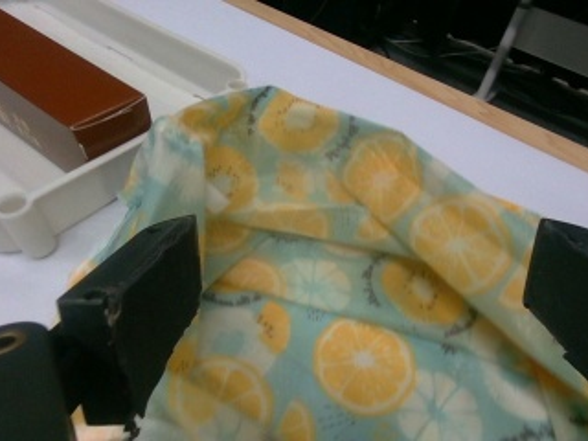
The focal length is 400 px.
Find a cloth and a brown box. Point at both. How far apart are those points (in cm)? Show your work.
Cloth: at (364, 337), depth ~ 21.5 cm
Brown box: at (59, 101), depth ~ 22.3 cm
Gap in the image plane ~ 21.4 cm
Depth gap = 22.3 - 21.5 = 0.8 cm
Straight-line distance = sqrt(gap in the image plane**2 + depth gap**2) = sqrt(21.4**2 + 0.8**2) = 21.4 cm
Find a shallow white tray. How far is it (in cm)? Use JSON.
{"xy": [13, 199], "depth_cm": 20.0}
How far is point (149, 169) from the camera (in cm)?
15.8
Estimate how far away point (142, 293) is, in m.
0.069
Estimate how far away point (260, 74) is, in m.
0.385
